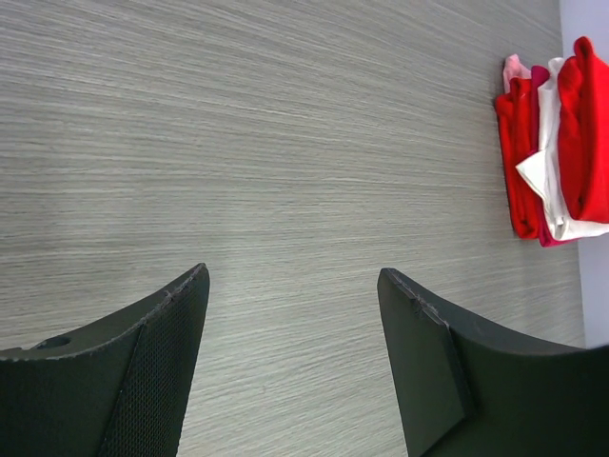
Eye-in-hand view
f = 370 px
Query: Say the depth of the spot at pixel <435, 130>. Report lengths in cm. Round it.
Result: 42 centimetres
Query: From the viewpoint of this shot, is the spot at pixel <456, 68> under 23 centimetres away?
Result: Nope
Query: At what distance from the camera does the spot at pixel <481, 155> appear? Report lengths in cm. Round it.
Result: 46 centimetres
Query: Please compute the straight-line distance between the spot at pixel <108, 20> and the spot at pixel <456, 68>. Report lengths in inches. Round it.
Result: 15 inches
